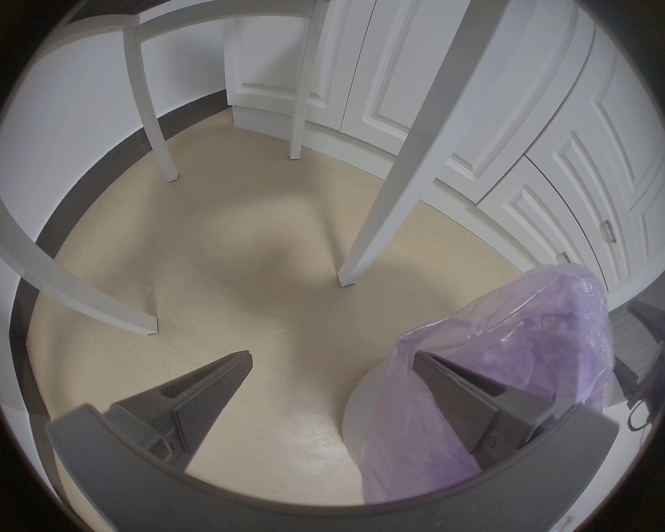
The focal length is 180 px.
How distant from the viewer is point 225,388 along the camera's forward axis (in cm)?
6.4

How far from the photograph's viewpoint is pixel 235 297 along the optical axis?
0.835 ft

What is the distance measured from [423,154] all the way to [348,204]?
305mm

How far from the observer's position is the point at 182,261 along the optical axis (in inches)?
10.22

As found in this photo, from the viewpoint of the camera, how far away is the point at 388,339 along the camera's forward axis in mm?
272

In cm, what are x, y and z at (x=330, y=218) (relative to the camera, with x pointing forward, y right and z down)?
(36.2, -0.3, -9.8)

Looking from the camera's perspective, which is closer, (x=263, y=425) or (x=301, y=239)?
(x=263, y=425)

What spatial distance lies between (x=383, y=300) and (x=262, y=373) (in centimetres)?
22.4

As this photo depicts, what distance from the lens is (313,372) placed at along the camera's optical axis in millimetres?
230

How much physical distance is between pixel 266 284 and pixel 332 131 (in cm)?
42.1

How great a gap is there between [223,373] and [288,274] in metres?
0.230

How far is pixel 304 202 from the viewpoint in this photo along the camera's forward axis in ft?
1.219

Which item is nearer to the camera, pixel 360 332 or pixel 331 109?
pixel 360 332

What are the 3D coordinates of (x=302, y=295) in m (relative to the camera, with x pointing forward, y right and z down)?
(0.278, -0.046, 0.046)

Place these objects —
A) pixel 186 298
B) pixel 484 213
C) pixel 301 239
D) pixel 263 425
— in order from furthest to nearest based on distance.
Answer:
pixel 484 213, pixel 301 239, pixel 186 298, pixel 263 425

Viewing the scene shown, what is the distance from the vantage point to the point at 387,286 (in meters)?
0.316

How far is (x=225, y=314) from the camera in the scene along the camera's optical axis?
240 mm

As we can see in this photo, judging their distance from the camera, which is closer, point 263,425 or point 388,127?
point 263,425

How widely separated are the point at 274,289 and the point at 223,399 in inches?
8.53

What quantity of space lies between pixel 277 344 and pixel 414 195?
24.5 centimetres

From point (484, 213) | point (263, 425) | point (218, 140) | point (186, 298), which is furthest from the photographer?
point (218, 140)

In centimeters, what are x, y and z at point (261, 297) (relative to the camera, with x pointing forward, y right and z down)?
(26.4, -10.9, 4.8)

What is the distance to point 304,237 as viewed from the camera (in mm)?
329
